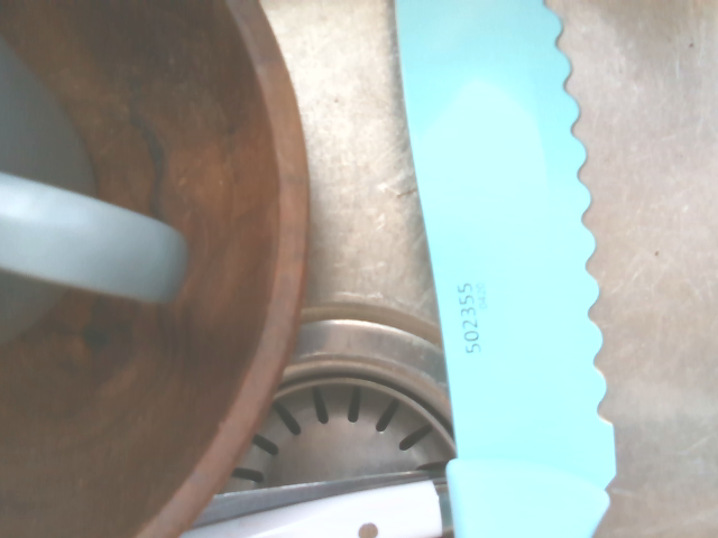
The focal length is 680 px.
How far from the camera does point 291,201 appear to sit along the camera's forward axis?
0.421 feet

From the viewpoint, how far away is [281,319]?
0.419ft

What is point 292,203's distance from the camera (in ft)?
0.422

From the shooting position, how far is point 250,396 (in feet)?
0.415

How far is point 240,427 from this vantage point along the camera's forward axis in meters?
0.127

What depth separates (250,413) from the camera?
12.7cm

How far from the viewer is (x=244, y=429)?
0.127 meters

